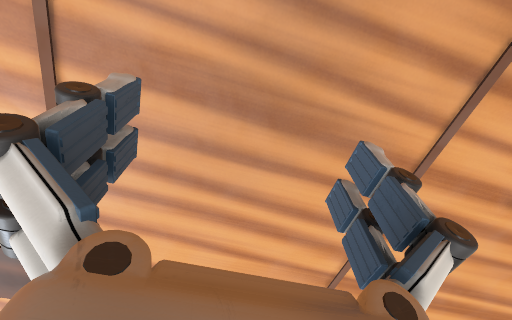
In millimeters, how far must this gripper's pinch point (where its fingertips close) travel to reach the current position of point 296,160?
82

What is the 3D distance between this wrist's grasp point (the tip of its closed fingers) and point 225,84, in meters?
0.063

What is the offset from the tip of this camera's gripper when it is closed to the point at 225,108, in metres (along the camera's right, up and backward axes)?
(-0.018, 0.032, -0.047)

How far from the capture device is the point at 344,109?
19.6cm

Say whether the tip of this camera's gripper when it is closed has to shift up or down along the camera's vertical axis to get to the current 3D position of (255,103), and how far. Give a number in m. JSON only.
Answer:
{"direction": "up", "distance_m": 0.036}

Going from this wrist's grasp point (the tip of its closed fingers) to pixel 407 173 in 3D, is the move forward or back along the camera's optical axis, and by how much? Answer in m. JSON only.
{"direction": "back", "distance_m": 0.027}

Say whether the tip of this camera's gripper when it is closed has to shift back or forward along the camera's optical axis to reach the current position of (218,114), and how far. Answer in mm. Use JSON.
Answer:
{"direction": "forward", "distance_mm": 49}

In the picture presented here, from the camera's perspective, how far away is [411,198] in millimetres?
105

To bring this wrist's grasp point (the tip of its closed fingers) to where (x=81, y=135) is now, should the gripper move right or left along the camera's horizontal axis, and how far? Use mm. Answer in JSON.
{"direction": "left", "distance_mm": 54}

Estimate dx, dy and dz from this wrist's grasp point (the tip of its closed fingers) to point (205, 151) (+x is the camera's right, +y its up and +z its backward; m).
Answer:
(-0.037, 0.000, -0.067)

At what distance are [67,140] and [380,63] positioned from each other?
186 millimetres

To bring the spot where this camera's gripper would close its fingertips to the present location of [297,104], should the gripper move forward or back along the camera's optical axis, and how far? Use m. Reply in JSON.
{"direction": "forward", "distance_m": 0.045}

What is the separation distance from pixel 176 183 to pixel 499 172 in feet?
0.945

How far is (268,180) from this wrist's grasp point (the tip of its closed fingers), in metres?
0.088

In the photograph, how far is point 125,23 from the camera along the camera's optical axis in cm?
16.5

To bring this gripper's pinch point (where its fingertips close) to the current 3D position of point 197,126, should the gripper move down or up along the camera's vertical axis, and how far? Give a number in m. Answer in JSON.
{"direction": "up", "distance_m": 0.020}

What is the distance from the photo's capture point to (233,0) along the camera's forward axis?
15.9 cm

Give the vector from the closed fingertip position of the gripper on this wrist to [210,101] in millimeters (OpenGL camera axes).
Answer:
(-29, 37, -44)

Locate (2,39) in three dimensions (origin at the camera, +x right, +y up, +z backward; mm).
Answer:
(-167, 80, -170)

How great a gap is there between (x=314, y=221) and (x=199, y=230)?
0.386ft
